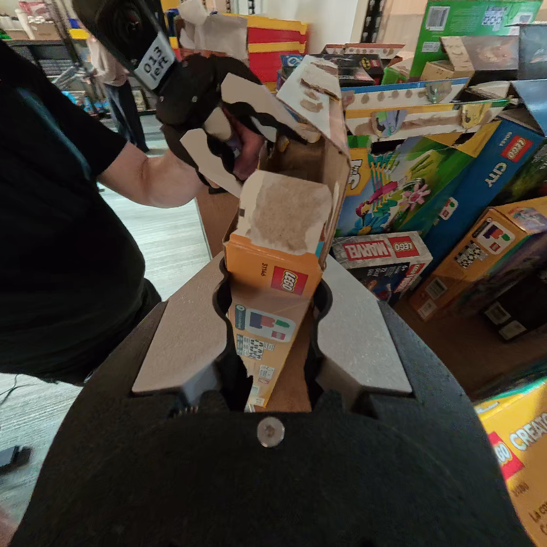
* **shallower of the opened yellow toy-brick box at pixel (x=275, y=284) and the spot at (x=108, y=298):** the opened yellow toy-brick box at pixel (x=275, y=284)
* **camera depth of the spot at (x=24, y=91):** 11.5in
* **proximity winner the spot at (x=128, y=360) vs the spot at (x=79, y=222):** the spot at (x=128, y=360)
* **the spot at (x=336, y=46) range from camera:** 20.5in
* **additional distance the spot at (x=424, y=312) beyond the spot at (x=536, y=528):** 10.8in
